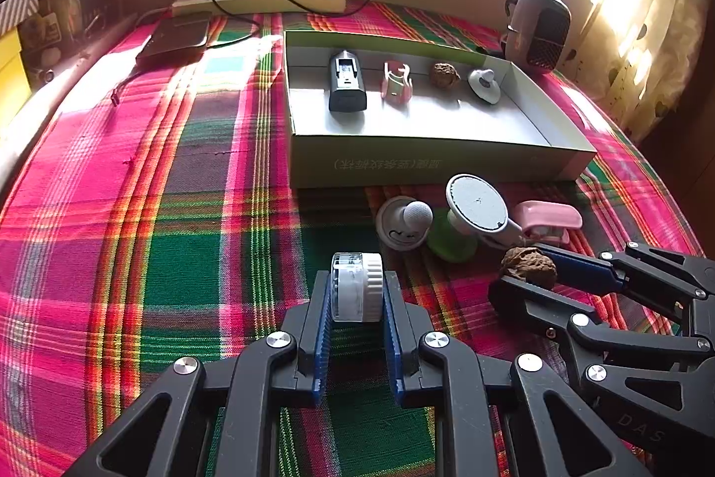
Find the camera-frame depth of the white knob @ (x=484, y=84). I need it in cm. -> 26.0
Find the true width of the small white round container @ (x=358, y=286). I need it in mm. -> 18
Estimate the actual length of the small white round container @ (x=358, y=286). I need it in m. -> 0.027
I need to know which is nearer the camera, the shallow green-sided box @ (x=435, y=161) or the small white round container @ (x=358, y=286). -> small white round container
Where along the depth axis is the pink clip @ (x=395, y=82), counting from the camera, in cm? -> 22.8
